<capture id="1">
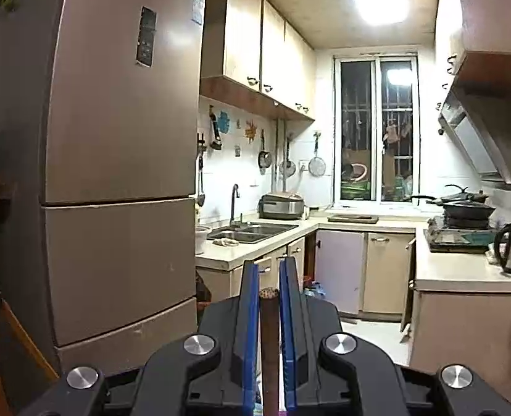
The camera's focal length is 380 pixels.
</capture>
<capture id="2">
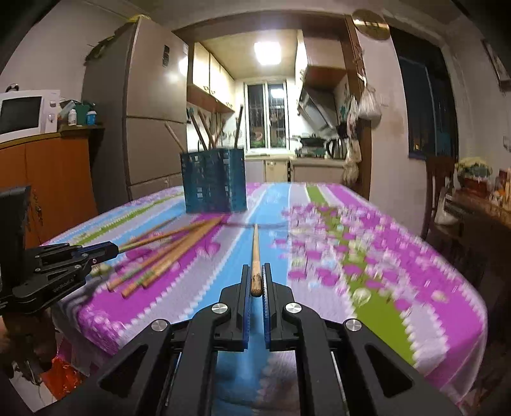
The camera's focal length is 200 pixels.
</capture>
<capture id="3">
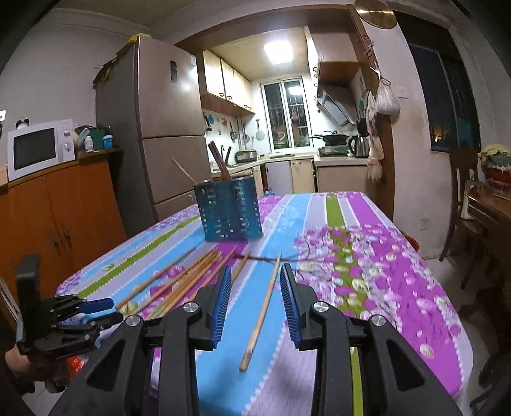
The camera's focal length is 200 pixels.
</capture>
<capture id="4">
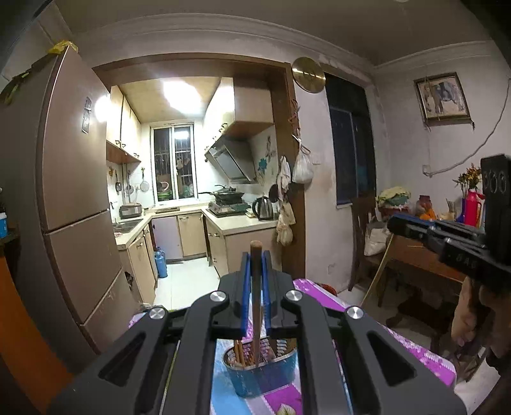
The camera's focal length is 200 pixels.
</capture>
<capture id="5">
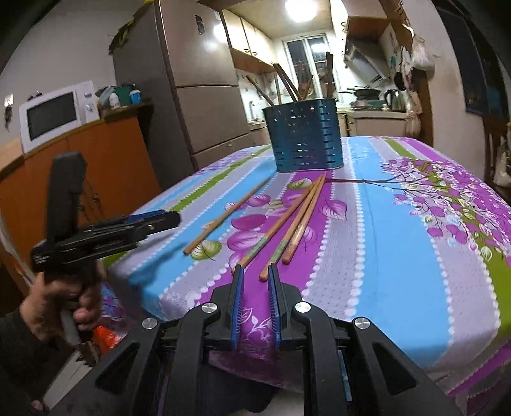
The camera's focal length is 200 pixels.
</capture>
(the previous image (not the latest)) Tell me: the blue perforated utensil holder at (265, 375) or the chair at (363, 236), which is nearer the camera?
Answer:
The blue perforated utensil holder, it seems.
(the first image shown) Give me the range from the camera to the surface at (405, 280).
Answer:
The camera is 273 cm from the surface at (405, 280).
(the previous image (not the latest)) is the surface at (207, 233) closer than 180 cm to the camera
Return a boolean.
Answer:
False
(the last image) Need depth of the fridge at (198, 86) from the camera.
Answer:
Roughly 82 cm.
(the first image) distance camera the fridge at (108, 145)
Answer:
Roughly 91 cm from the viewpoint.
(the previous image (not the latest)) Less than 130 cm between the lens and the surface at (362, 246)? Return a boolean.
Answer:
False
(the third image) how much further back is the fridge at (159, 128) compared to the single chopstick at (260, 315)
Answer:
Close to 69 cm.
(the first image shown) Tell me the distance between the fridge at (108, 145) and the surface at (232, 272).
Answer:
The distance is about 94 cm.
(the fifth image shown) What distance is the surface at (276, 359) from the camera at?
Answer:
It's roughly 11 cm from the lens.
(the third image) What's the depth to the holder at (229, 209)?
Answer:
Around 42 cm.
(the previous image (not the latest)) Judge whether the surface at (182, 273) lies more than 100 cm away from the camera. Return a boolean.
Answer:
True
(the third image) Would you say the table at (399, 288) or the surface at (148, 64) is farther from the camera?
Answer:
the surface at (148, 64)
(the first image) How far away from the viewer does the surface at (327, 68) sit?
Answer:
I'd say 330 cm.
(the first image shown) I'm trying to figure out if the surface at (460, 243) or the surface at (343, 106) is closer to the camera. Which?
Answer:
The surface at (460, 243), by the look of it.
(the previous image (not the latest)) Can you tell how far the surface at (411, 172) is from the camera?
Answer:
164 cm from the camera.
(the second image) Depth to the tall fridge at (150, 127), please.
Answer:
Looks like 89 cm.
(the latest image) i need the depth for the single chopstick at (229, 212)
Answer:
It's about 28 cm away.
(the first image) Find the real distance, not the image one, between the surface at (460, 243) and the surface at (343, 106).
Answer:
About 199 cm, straight-line.
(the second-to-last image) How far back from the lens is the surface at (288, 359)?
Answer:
It's 30 cm away.
